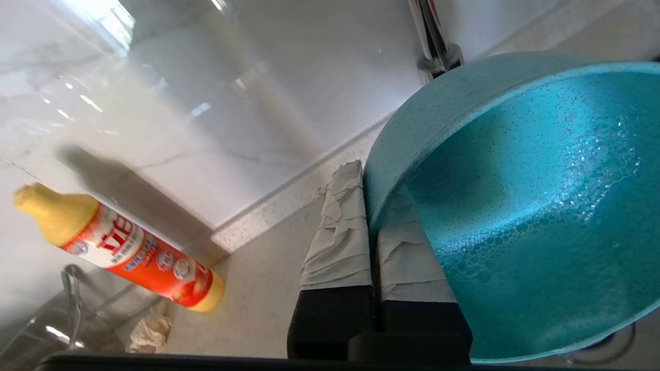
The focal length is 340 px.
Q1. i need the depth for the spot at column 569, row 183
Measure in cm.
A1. Measured from the camera, the spot at column 569, row 183 is 14.3 cm away.

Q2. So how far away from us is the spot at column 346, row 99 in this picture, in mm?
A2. The distance between the lens and the spot at column 346, row 99 is 405 mm.

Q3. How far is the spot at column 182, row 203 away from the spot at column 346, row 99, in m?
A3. The actual distance between the spot at column 182, row 203 and the spot at column 346, row 99 is close to 0.245 m.

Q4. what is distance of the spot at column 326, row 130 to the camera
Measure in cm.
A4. The camera is separated from the spot at column 326, row 130 by 42.4 cm.

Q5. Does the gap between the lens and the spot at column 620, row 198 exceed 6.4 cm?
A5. Yes.

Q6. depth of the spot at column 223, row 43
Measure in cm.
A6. The spot at column 223, row 43 lies at roughly 33.4 cm from the camera.

